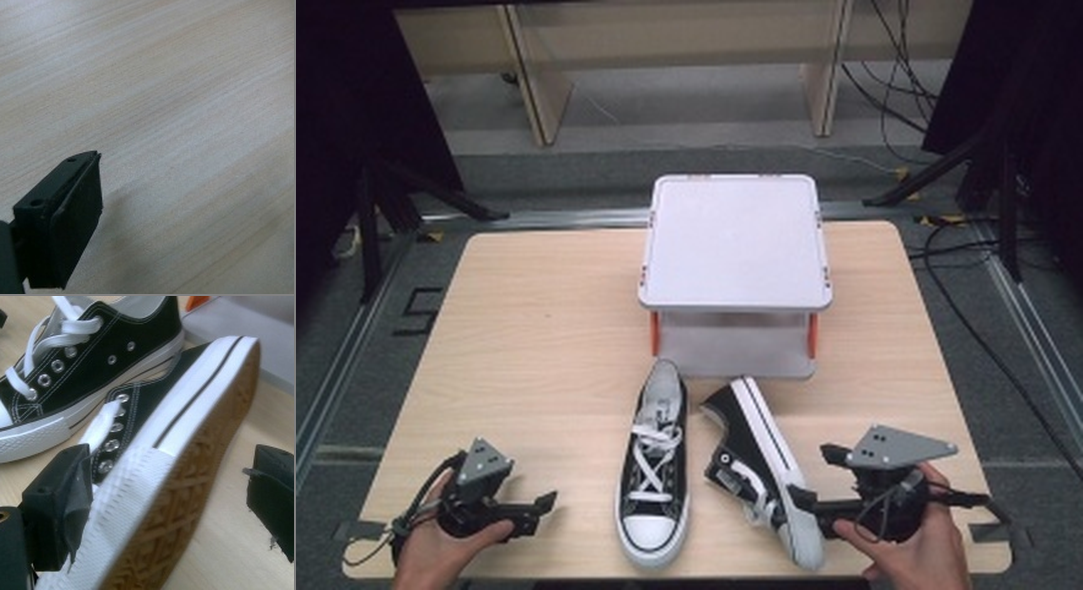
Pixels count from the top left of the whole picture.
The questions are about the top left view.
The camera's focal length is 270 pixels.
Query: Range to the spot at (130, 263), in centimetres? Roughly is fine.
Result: Depth: 10 centimetres.
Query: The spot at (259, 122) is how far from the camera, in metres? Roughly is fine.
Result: Around 0.12 metres.
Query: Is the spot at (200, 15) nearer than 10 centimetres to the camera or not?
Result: nope
